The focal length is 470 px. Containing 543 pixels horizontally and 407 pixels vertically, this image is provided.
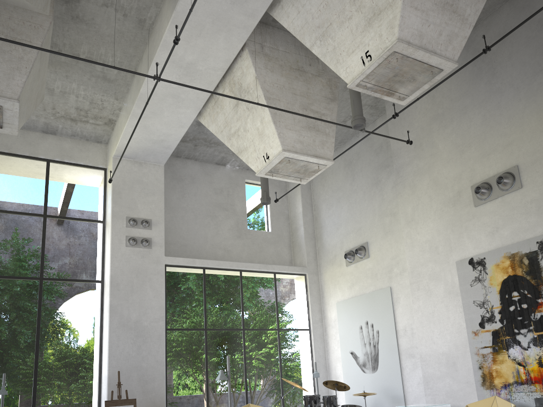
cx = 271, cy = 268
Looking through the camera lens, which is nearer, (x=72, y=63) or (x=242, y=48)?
(x=242, y=48)

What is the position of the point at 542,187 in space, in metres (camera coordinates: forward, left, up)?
(8.22, -4.78, 1.43)

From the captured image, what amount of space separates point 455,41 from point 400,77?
855 mm

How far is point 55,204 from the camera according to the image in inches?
2307

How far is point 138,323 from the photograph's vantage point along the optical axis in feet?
38.7

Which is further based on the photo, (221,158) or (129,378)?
(221,158)

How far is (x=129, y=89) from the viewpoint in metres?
11.0

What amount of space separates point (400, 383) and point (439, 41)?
785cm

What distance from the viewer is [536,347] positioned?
8.11 metres

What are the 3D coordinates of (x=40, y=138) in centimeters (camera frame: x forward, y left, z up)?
(1253, 621, 350)

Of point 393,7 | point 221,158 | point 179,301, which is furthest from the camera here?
point 179,301

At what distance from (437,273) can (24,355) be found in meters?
22.1

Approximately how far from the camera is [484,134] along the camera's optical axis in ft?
30.6

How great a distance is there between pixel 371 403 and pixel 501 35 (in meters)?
8.95

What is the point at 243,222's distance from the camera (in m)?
15.0

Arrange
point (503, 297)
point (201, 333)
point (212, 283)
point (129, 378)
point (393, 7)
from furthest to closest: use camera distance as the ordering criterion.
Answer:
point (212, 283)
point (201, 333)
point (129, 378)
point (503, 297)
point (393, 7)

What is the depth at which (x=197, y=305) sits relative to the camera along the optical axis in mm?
30874

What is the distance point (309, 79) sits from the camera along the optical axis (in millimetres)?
9480

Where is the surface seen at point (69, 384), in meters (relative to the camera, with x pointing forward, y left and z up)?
(23.62, 10.23, -5.90)

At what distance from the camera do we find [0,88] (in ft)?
22.1

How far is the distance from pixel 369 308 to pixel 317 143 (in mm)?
5259

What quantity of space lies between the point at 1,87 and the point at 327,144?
5.64m

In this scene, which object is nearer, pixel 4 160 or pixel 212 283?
pixel 4 160
